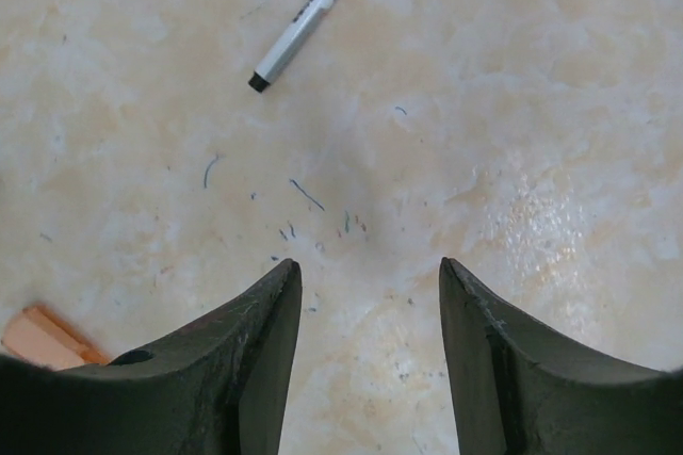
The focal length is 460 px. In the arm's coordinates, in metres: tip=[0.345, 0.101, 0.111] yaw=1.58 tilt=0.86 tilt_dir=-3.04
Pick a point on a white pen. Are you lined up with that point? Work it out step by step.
White pen: pixel (302, 26)
Going straight down, the gripper lands at: (392, 241)
Gap right in the image ~ -0.046 m
Gap up in the image ~ 0.110 m
Image right, in the arm's axes = (cos(yaw), sin(yaw)) = (cos(1.58), sin(1.58)) = (-0.009, 1.000)
Image up, in the arm's axes = (-sin(yaw), cos(yaw)) = (-1.000, -0.009)
Move = gap right * image right + gap up * image up = -0.046 * (-0.009, 1.000) + 0.110 * (-1.000, -0.009) = (-0.110, -0.047) m
New position = tip + move = (0.345, 0.101) + (-0.110, -0.047) = (0.235, 0.054) m
Distance to move = sqrt((-0.110)**2 + (-0.047)**2) = 0.120 m
Lined up (within 0.02 m)? 0.120 >= 0.02, so no
